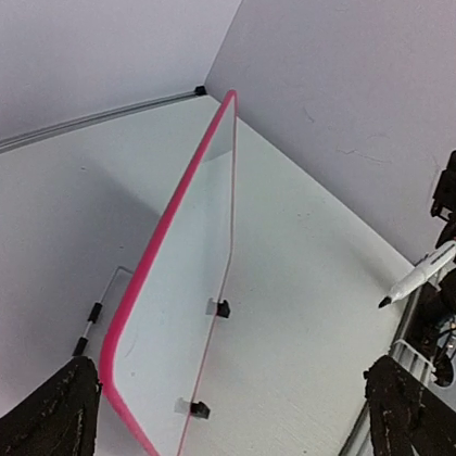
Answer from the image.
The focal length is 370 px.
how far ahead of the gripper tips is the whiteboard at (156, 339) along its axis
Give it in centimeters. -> about 9.5 centimeters
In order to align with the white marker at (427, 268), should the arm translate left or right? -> right
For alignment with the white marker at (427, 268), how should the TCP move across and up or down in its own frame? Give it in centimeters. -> right: 10.2 centimeters, down: 2.8 centimeters
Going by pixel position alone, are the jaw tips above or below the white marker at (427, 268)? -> below
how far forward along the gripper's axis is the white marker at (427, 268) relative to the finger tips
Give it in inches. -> about 3.1 inches
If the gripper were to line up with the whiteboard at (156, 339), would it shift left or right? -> left
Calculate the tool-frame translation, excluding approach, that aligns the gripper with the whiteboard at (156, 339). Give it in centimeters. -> left: 5.2 centimeters, down: 9.5 centimeters
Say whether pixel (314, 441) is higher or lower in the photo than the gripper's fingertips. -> lower
